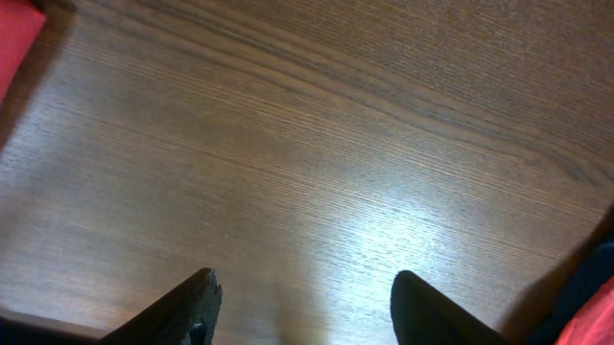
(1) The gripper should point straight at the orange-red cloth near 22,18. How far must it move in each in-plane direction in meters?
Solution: 0.184 m left and 0.078 m up
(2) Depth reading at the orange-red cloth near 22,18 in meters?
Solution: About 0.201 m
